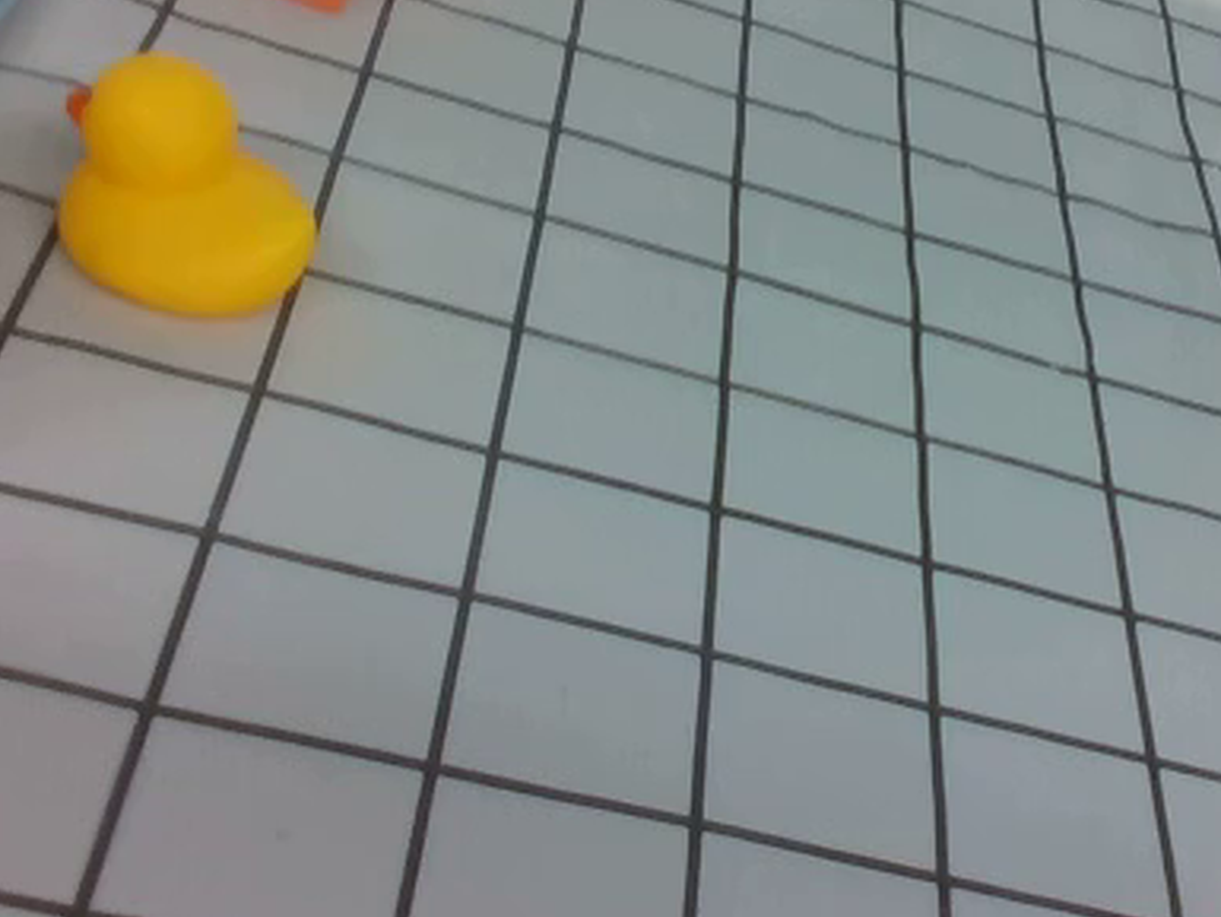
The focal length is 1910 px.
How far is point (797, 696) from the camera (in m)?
0.37
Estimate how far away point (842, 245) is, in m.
0.48
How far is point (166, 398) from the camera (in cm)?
36.6
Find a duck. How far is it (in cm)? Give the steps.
Pixel: (179, 195)
Endpoints: (79, 164), (311, 215)
Apparent size = √((311 - 79)² + (215 - 164)²) = 238 px
Physical size ≈ 4.6 cm
Distance = focal length · physical size / apparent size = 1910 · 4.6 / 238 = 36.9 cm
